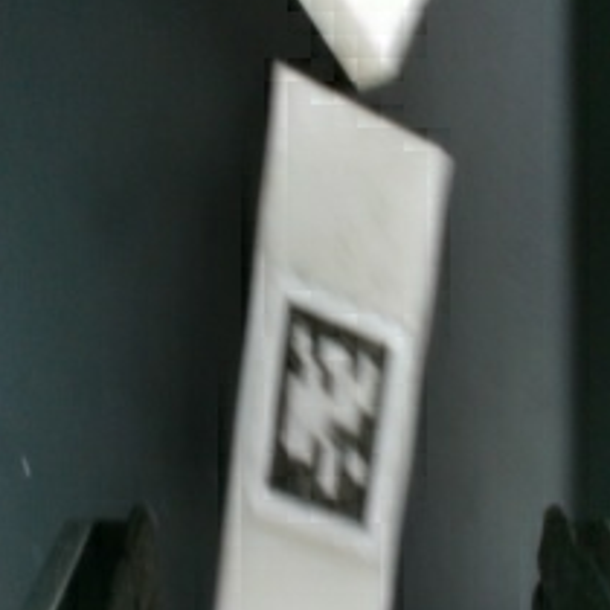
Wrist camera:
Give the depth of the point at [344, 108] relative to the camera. approx. 8.0 cm
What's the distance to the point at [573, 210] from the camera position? approx. 11.2 cm
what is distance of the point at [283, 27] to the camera approx. 10.3 cm
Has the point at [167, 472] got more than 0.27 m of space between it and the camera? nope
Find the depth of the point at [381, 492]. approx. 8.4 cm
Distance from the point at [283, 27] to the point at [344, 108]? approx. 3.1 cm
